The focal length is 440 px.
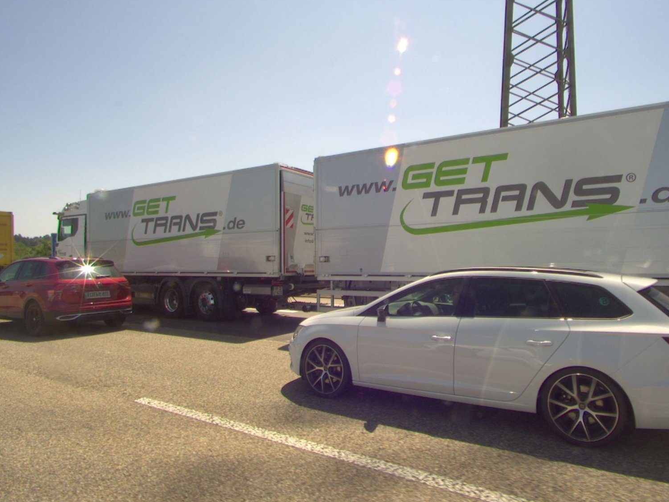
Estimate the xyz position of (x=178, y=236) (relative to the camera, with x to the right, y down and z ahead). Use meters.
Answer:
(-4.11, -0.37, 12.07)

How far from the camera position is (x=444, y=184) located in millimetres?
7745

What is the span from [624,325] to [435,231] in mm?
4580

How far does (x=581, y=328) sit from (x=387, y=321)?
1.79 meters

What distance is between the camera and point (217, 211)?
11.2 metres

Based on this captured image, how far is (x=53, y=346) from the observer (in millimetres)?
8384

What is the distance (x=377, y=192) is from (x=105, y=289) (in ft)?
20.8

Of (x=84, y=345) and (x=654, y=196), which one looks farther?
(x=84, y=345)

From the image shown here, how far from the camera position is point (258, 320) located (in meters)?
11.6

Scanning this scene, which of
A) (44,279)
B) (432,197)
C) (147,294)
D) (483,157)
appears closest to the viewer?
(483,157)

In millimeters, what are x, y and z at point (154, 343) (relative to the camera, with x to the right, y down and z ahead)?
(-3335, 1663, 8462)

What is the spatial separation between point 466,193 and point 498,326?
407cm

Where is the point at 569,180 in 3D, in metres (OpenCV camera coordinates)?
(3.62, -1.04, 6.51)

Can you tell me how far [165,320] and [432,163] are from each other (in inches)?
320

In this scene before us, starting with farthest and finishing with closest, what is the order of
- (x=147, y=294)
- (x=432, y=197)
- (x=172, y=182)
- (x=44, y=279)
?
(x=147, y=294)
(x=172, y=182)
(x=44, y=279)
(x=432, y=197)

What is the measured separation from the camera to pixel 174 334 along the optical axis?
946 cm

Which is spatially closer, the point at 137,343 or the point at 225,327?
the point at 137,343

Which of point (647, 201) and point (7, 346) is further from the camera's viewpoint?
point (7, 346)

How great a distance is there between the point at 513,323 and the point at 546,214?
11.7 feet

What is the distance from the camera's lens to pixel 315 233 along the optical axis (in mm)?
9256

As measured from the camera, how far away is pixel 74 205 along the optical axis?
1570cm

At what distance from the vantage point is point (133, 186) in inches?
519

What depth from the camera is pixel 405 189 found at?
26.9 ft
